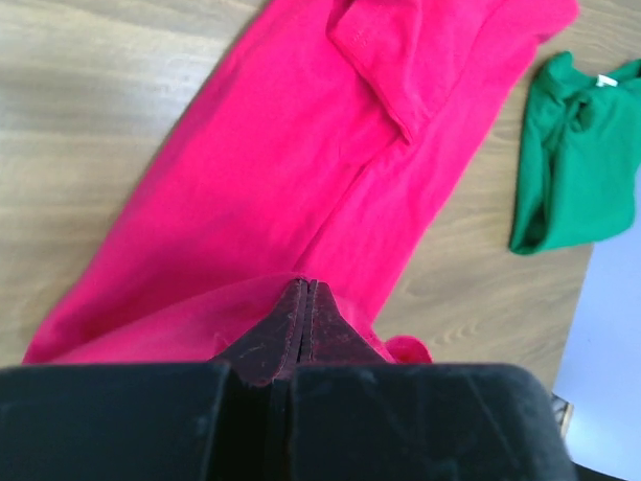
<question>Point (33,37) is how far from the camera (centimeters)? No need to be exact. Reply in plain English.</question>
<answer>Relative to the camera, point (33,37) sits at a depth of 18 centimeters.</answer>
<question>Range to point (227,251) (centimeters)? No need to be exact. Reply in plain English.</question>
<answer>From where the picture was taken, point (227,251) is about 25 centimeters away.</answer>
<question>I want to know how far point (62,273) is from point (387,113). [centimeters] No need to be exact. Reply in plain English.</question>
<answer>From point (62,273) to point (387,113) it is 22 centimeters.</answer>
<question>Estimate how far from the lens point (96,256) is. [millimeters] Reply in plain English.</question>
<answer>The z-distance from the camera to point (96,256) is 217 millimeters.</answer>
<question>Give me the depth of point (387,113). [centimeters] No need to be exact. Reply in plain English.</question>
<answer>Seen from the camera, point (387,113) lies at a depth of 27 centimeters.</answer>
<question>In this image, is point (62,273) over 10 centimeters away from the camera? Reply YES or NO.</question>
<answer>YES</answer>
